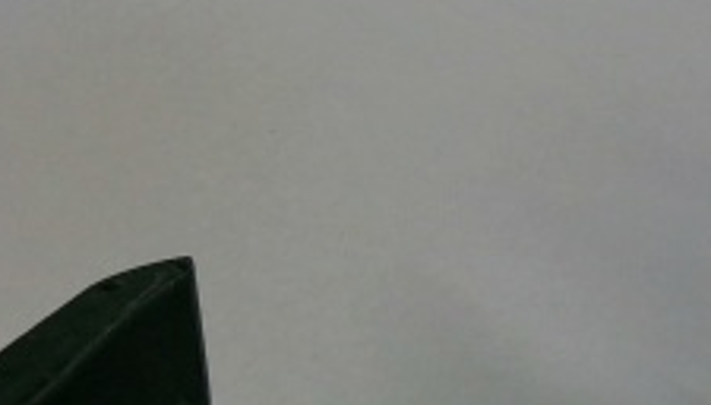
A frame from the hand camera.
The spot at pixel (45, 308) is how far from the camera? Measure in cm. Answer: 19.1
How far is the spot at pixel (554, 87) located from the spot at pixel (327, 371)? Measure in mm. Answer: 103
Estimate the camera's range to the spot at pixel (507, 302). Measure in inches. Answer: 5.9
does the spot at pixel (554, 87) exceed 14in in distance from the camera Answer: Nope.
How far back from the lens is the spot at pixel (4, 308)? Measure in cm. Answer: 19.6
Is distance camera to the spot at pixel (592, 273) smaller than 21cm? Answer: Yep.
